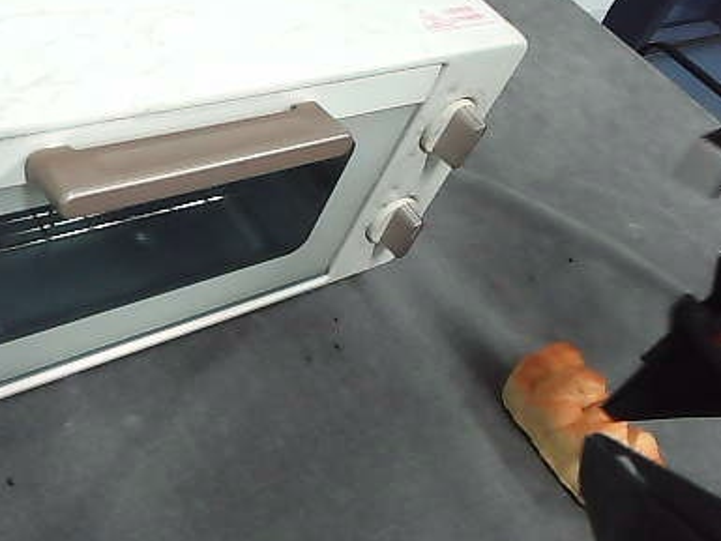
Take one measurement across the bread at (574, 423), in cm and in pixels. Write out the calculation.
True span: about 5.5 cm
Opposite edges: (537, 453), (608, 398)
Span in pixels = sqrt((608 - 537)^2 + (453 - 398)^2) = 90 px
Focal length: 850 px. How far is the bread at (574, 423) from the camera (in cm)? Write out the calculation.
Distance from the camera = focal length * true span / span in pixels = 850 * 5.5 / 90 = 51.9 cm
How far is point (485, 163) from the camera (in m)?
0.728
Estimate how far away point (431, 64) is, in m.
0.397
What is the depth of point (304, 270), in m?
0.503
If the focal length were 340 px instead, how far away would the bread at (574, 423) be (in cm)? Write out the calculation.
Distance from the camera = focal length * true span / span in pixels = 340 * 5.5 / 90 = 20.8 cm
